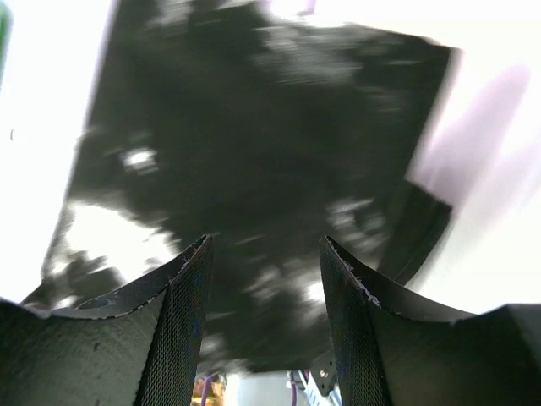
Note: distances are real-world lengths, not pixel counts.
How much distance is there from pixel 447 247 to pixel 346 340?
0.797 feet

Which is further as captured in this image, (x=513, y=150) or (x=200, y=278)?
(x=513, y=150)

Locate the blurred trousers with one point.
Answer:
(253,126)

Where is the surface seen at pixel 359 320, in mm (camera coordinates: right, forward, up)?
(22, 82, -30)

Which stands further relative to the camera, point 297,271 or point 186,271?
point 297,271

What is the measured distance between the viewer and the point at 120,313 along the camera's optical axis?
66 millimetres

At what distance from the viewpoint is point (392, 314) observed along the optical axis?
0.065 metres

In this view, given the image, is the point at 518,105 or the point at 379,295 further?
the point at 518,105

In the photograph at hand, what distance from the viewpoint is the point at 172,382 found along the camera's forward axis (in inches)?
3.42

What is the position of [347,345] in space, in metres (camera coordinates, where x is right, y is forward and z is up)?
(0.022, 0.095, -0.041)

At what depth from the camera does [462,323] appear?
43 millimetres

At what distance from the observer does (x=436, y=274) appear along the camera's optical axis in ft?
1.002

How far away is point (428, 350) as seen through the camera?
5.1 cm

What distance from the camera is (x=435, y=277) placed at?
1.004ft

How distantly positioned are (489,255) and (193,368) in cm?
24.9

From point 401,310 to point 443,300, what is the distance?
267 mm

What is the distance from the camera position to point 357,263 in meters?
0.110

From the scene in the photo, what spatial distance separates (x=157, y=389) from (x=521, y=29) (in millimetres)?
335
